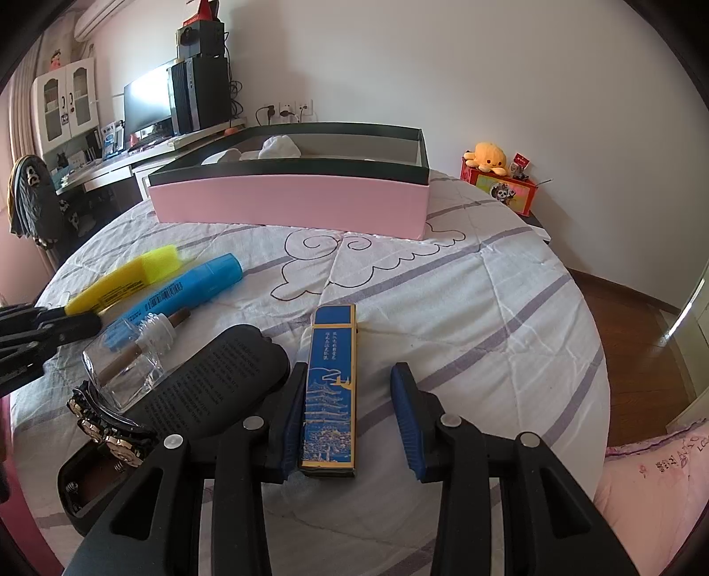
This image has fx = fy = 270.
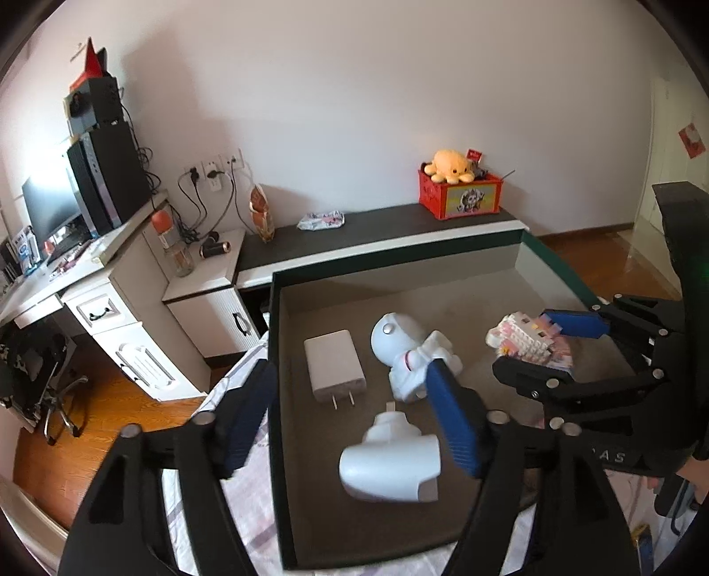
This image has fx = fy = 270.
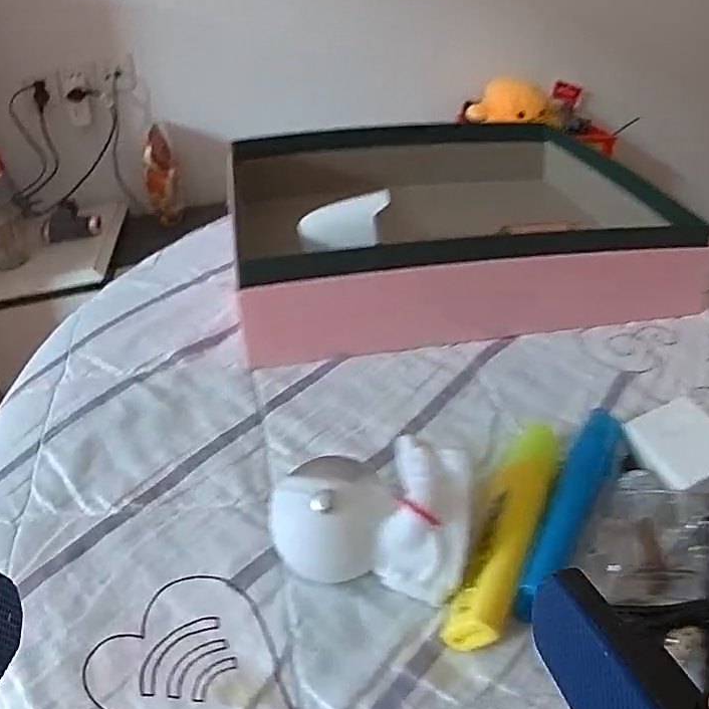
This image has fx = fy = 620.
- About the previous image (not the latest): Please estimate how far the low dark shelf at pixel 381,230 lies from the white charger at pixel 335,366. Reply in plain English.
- The real-world distance between the low dark shelf at pixel 381,230 and the white charger at pixel 335,366 is approximately 88.0 centimeters.
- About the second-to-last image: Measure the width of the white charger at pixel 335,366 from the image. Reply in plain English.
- From the image, the width of the white charger at pixel 335,366 is estimated at 4.0 centimeters.
